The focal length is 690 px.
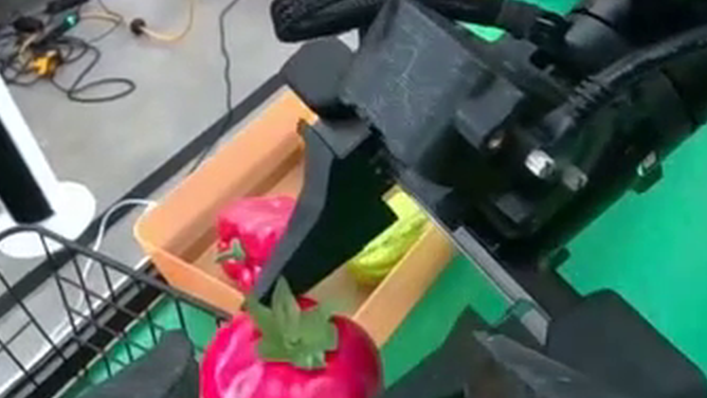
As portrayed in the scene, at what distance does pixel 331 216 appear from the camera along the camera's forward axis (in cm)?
26.4

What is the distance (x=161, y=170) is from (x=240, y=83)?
1.524 ft

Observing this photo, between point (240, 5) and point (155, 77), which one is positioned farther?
point (240, 5)

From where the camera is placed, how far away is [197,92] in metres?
2.306

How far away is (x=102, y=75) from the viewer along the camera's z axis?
8.151 ft

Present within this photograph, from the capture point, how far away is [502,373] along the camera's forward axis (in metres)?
0.093

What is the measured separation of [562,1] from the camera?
749mm

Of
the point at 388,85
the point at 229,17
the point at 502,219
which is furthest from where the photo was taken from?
the point at 229,17

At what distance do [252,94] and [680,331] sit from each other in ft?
6.332

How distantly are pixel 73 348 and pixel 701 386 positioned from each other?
0.410m

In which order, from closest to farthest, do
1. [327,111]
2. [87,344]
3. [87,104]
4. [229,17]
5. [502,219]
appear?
[502,219]
[327,111]
[87,344]
[87,104]
[229,17]

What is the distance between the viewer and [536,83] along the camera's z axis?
184 mm

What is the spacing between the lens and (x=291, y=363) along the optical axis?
0.233 metres

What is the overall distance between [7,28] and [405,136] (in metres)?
3.159

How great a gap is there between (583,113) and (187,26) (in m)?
2.654

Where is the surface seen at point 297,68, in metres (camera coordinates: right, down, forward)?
(-0.023, -0.050, 0.269)

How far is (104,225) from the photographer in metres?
1.852

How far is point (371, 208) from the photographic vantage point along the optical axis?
0.277 m

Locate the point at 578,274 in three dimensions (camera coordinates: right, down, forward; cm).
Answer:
(15.1, 5.2, 48.5)

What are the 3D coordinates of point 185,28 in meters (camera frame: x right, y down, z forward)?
(-0.660, -0.661, 2.646)

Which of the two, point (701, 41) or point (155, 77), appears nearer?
point (701, 41)

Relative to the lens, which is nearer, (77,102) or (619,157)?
(619,157)

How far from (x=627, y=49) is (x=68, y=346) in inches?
16.01
